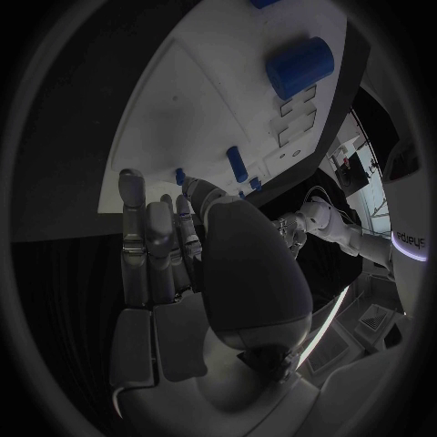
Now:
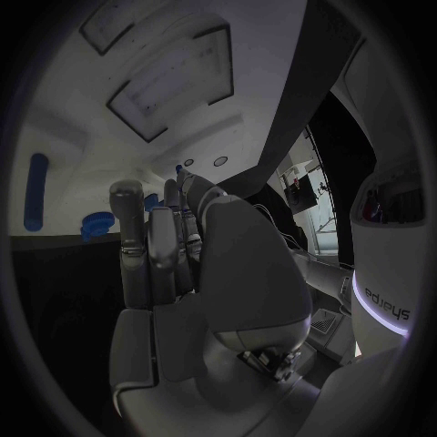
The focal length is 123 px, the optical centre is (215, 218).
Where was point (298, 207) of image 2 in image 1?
[350, 188]
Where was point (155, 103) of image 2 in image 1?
[287, 134]
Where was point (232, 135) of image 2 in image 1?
[304, 139]
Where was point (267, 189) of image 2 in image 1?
[318, 174]
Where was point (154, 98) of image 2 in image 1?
[288, 132]
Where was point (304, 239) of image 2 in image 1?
[358, 222]
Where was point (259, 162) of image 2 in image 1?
[315, 149]
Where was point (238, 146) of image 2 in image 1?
[306, 144]
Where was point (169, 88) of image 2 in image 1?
[293, 128]
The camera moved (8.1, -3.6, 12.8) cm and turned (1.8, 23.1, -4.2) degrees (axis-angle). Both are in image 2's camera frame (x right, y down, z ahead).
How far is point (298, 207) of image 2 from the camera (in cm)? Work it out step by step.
Match in image 1: (350, 188)
Lens distortion: too large to triangulate
Estimated depth ≈ 155.5 cm
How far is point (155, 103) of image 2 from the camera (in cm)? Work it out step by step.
Match in image 1: (287, 134)
Lens distortion: too large to triangulate
Estimated depth ≈ 5.4 cm
